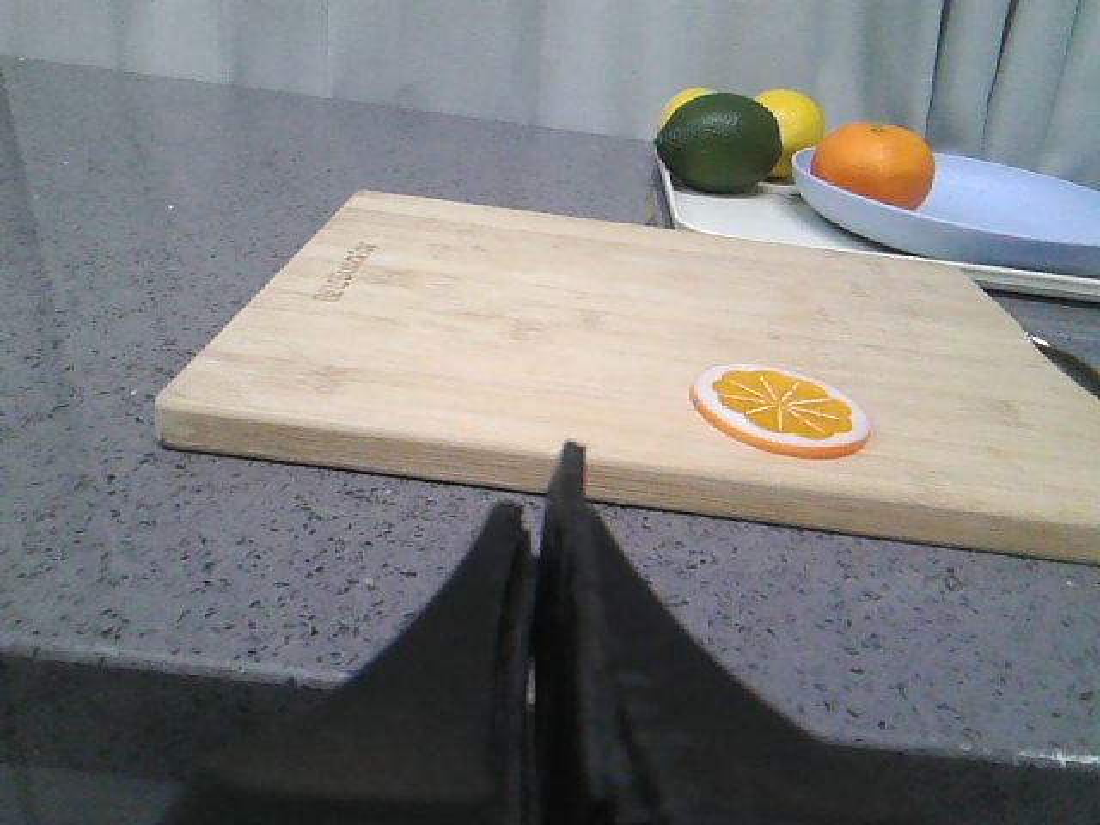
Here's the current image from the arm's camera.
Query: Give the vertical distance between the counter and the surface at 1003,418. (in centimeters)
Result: Its height is 1.6cm.
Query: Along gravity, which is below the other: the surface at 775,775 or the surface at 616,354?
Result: It's the surface at 616,354.
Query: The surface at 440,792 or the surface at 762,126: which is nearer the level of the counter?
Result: It's the surface at 762,126.
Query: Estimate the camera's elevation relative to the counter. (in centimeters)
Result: It's 15.0cm up.
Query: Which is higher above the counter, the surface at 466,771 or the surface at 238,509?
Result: It's the surface at 466,771.
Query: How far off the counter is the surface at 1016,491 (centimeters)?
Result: It's 1.5cm up.
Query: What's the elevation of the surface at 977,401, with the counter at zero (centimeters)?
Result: Its height is 1.5cm.
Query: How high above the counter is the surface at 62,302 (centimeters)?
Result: Its height is 0.0cm.
